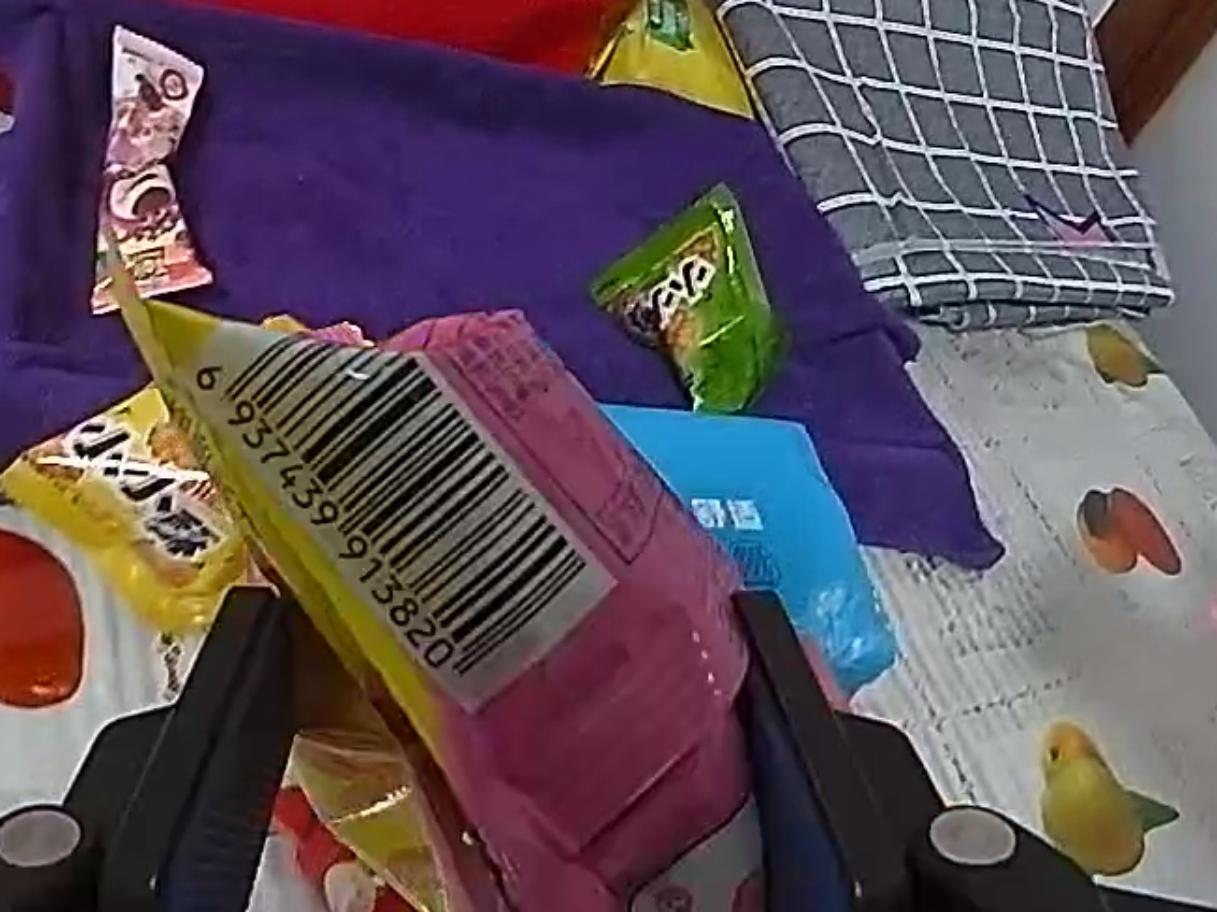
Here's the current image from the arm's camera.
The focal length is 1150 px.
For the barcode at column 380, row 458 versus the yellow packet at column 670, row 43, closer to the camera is the barcode.
